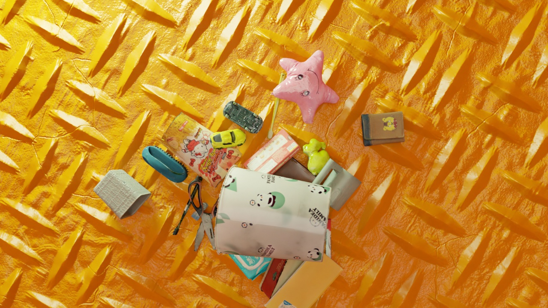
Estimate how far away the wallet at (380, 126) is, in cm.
109.1
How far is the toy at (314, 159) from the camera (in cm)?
108.9
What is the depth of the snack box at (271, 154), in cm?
109.3
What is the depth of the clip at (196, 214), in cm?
112.3
